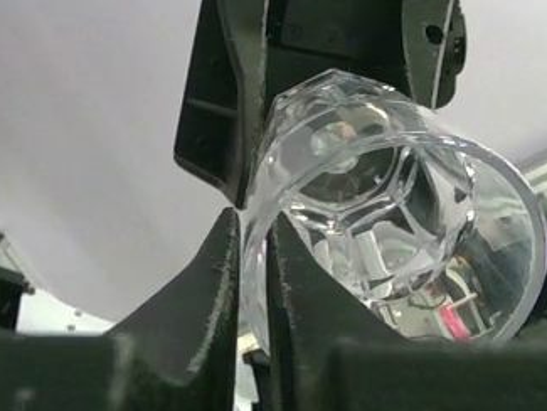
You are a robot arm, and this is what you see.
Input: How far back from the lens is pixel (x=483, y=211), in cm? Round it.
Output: About 14 centimetres.
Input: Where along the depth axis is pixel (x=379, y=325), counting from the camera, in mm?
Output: About 90 millimetres.
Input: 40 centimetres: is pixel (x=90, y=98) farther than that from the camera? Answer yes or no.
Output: Yes.
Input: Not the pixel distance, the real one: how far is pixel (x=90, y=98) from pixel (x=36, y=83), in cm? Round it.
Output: About 6 centimetres.
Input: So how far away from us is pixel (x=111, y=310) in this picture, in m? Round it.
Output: About 0.80 metres.
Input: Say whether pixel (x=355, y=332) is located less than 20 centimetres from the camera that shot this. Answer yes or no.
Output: Yes.
